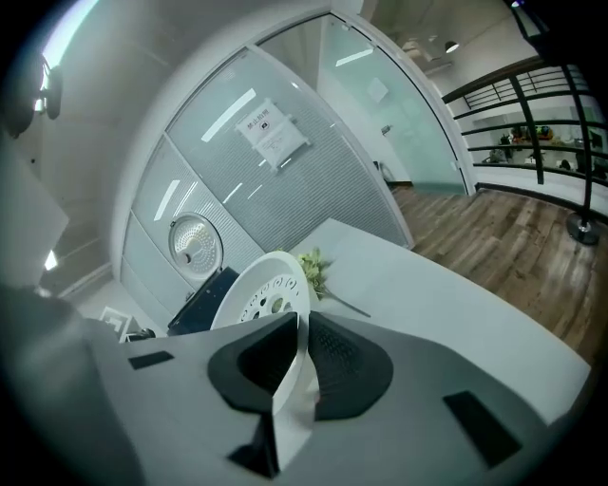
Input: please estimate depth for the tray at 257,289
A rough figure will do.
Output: The depth is 22 cm.
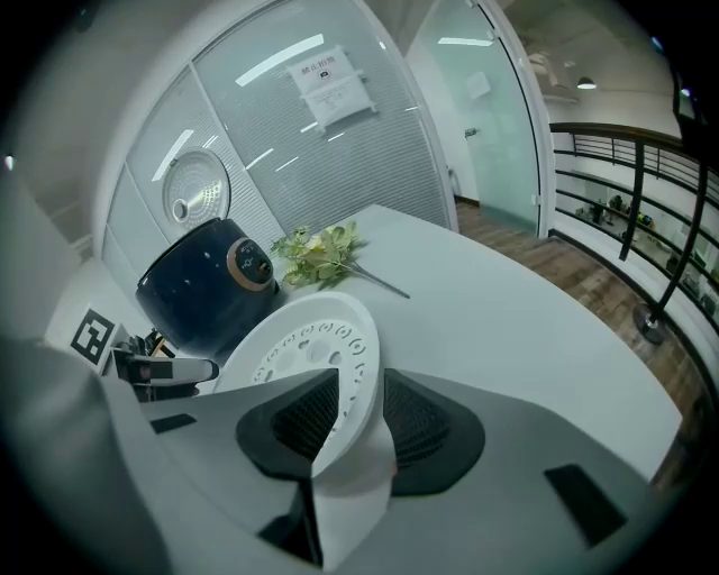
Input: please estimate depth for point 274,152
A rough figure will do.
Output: The depth is 79 cm.
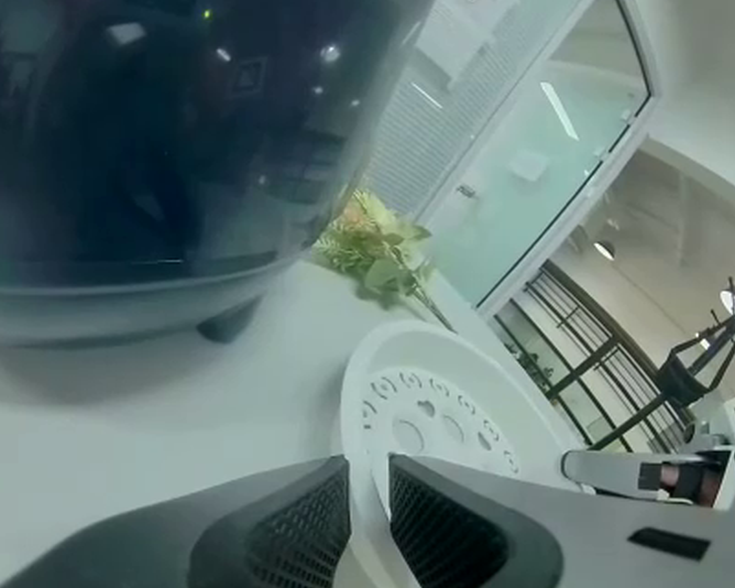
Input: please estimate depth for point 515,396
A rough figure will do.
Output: The depth is 22 cm.
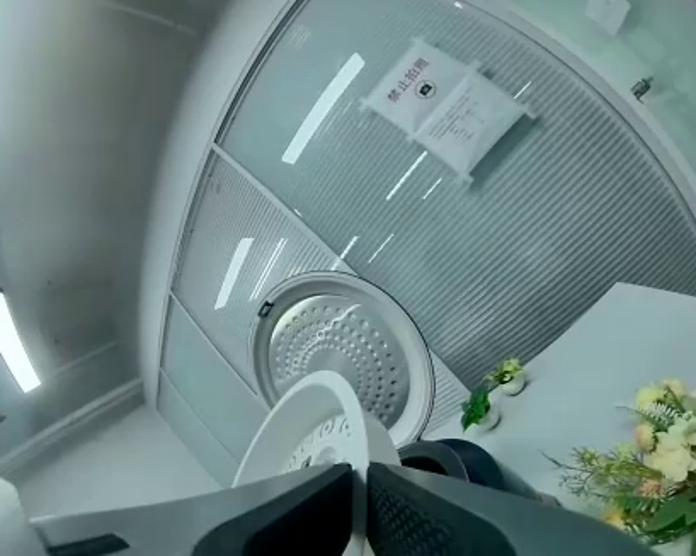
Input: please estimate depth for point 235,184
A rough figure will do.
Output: The depth is 127 cm.
